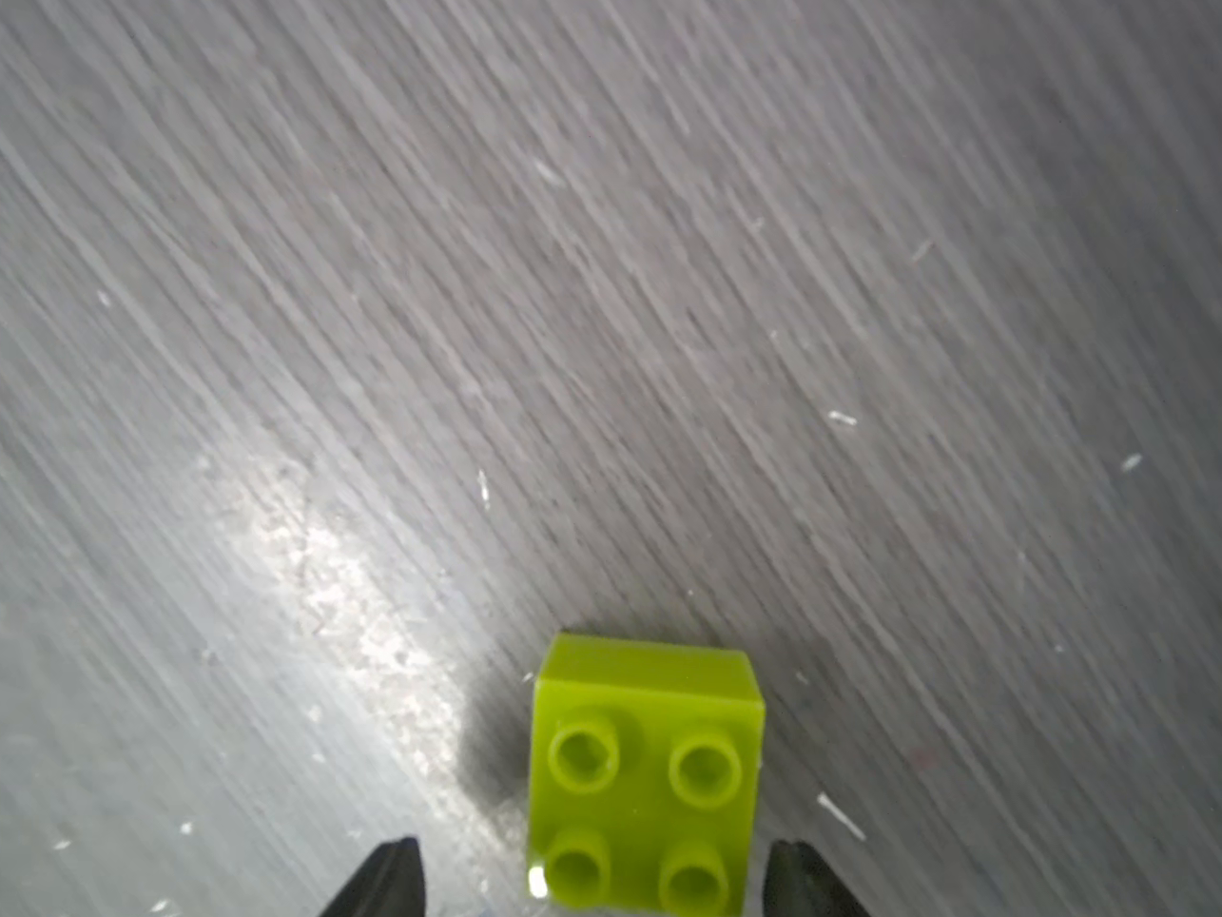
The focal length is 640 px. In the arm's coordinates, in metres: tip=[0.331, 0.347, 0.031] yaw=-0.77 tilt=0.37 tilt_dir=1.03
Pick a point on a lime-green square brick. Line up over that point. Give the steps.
Lime-green square brick: at (649, 719)
Where the gripper would land: (610, 872)
Offset right in the picture ≈ 0.005 m
Offset up in the picture ≈ 0.024 m
Picture right, in the arm's axes = (cos(yaw), sin(yaw)) = (cos(-0.77), sin(-0.77)) = (0.718, -0.696)
Picture up, in the arm's axes = (-sin(yaw), cos(yaw)) = (0.696, 0.718)
Move = offset right × picture right + offset up × picture up = 0.005 × (0.718, -0.696) + 0.024 × (0.696, 0.718) = (0.020, 0.014) m
Target = tip + move = (0.331, 0.347) + (0.020, 0.014) = (0.351, 0.361) m
Length of the move = √(0.020² + 0.014²) = 0.024 m
Lined up to begin with (within 0.02 m)? 0.024 ≥ 0.02, so no
